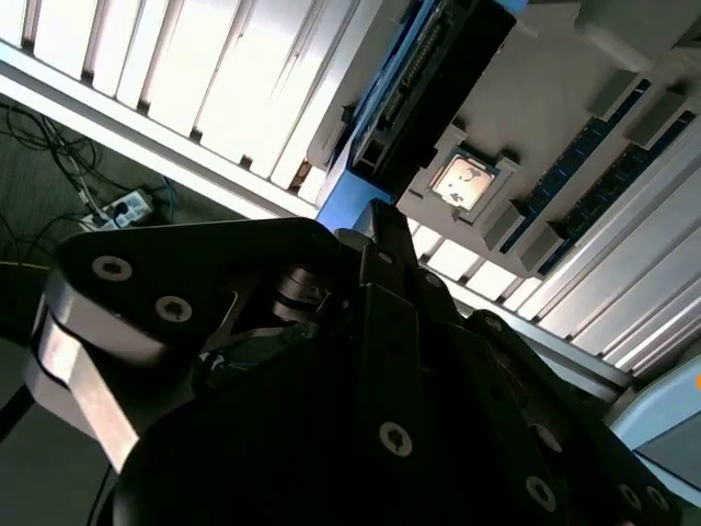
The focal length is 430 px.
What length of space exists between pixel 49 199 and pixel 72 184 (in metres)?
0.097

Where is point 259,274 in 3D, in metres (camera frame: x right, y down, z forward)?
(-0.021, 0.003, 0.100)

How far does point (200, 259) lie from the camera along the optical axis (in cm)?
8.8

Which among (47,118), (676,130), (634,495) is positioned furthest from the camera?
(47,118)

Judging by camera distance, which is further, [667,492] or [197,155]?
[197,155]

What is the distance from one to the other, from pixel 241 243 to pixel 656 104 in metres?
0.303

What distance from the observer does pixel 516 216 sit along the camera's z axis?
11.98 inches

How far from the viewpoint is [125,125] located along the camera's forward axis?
314mm

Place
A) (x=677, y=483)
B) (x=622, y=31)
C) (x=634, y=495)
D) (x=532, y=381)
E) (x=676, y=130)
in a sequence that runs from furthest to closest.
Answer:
(x=677, y=483), (x=676, y=130), (x=622, y=31), (x=532, y=381), (x=634, y=495)

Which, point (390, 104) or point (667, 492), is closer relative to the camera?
point (667, 492)

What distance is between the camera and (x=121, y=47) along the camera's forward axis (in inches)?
11.19

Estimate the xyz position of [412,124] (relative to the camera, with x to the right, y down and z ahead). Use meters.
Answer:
(0.022, -0.047, 0.150)

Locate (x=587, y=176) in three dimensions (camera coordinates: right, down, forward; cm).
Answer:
(17.2, -6.0, 30.9)

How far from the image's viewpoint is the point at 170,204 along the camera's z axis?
1254 mm

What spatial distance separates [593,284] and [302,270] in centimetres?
33.3

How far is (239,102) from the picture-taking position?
0.300 m

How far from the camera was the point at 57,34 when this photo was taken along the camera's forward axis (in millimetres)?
281

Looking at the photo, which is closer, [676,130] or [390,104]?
[390,104]

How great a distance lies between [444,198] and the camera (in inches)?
12.14

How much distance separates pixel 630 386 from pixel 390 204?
389 mm

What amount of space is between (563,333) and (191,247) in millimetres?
382

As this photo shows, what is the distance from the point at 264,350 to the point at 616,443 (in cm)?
148.2

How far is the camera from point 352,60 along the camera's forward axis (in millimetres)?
280
